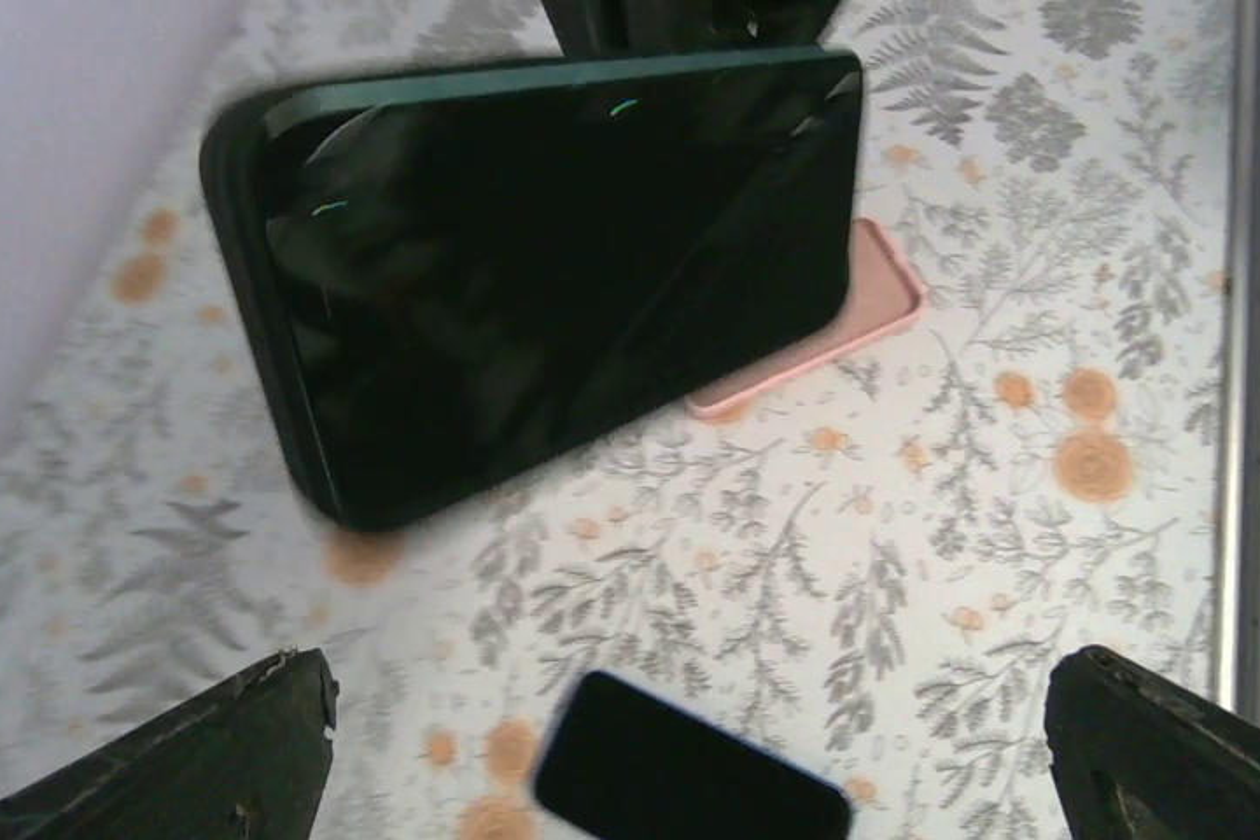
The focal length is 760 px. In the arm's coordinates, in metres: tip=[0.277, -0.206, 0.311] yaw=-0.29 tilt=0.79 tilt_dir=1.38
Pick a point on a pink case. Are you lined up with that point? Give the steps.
Pink case: at (884, 298)
Where the gripper would land if lowered vertically: (754, 696)
Error right in the picture ~ 0.085 m
Error up in the picture ~ 0.215 m
Picture right, in the arm's axes = (cos(yaw), sin(yaw)) = (cos(-0.29), sin(-0.29)) = (0.958, -0.286)
Picture up, in the arm's axes = (-sin(yaw), cos(yaw)) = (0.286, 0.958)
Move = error right * picture right + error up * picture up = 0.085 * (0.958, -0.286) + 0.215 * (0.286, 0.958) = (0.143, 0.182) m
New position = tip + move = (0.277, -0.206) + (0.143, 0.182) = (0.420, -0.024) m
Distance to move = sqrt(0.143**2 + 0.182**2) = 0.231 m
Lined up (within 0.02 m)? 0.231 >= 0.02, so no
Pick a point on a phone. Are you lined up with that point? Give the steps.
Phone: at (532, 237)
Where the gripper would land if lowered vertically: (754, 696)
Error right in the picture ~ -0.026 m
Error up in the picture ~ 0.074 m
Picture right, in the arm's axes = (cos(yaw), sin(yaw)) = (cos(-0.29), sin(-0.29)) = (0.958, -0.286)
Picture up, in the arm's axes = (-sin(yaw), cos(yaw)) = (0.286, 0.958)
Move = error right * picture right + error up * picture up = -0.026 * (0.958, -0.286) + 0.074 * (0.286, 0.958) = (-0.004, 0.078) m
New position = tip + move = (0.277, -0.206) + (-0.004, 0.078) = (0.273, -0.128) m
Distance to move = sqrt((-0.004)**2 + 0.078**2) = 0.078 m
Lined up (within 0.02 m)? 0.078 >= 0.02, so no
